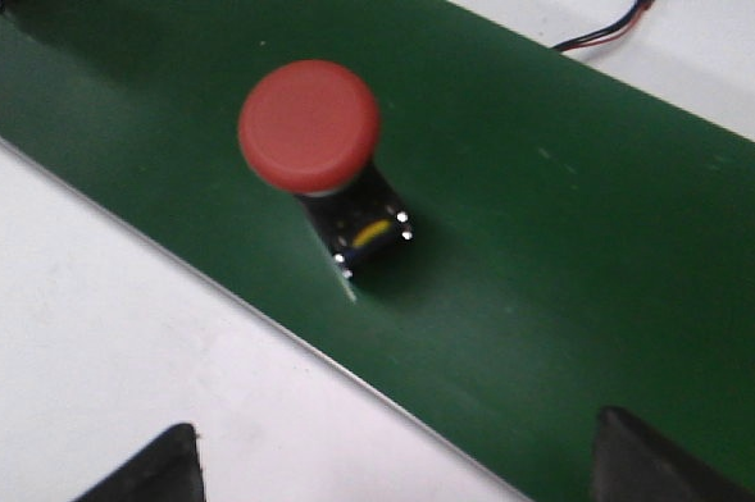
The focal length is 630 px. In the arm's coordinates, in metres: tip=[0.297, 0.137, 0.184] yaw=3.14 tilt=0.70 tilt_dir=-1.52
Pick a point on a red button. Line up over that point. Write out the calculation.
Red button: pixel (310, 121)
Going straight down, the gripper lands at: (427, 494)
Gap right in the image ≈ -0.024 m
Gap up in the image ≈ 0.092 m
Image right, in the arm's axes = (cos(yaw), sin(yaw)) = (cos(3.14), sin(3.14)) = (-1.000, 0.002)
Image up, in the arm's axes = (-sin(yaw), cos(yaw)) = (-0.002, -1.000)
Move = gap right × image right + gap up × image up = -0.024 × (-1.000, 0.002) + 0.092 × (-0.002, -1.000) = (0.024, -0.092) m
New position = tip + move = (0.297, 0.137) + (0.024, -0.092) = (0.321, 0.045) m
Distance to move = √(0.024² + (-0.092)²) = 0.095 m
Lined up before the move (within 0.02 m)? 0.095 ≥ 0.02, so no
